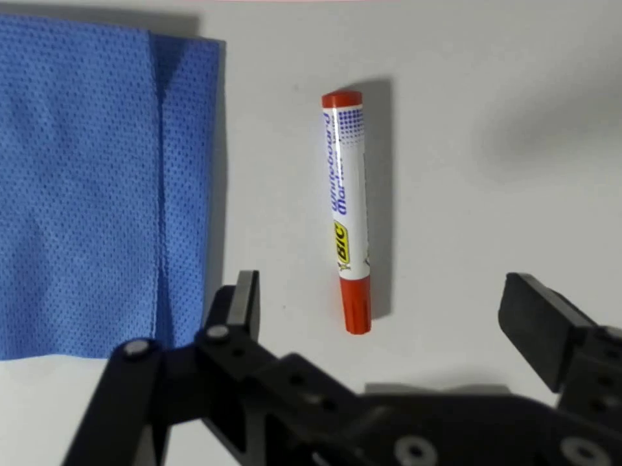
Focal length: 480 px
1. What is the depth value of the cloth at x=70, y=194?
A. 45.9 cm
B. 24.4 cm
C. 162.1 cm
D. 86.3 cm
B
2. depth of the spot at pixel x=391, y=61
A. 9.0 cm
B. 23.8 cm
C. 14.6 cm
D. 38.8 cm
B
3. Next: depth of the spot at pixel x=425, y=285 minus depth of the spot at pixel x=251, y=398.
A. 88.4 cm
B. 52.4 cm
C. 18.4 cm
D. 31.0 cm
C
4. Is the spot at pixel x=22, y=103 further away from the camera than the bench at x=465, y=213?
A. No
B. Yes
A
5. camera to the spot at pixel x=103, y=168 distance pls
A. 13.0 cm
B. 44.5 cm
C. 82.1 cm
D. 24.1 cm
D
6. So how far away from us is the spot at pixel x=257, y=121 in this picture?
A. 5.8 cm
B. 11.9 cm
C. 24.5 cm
C
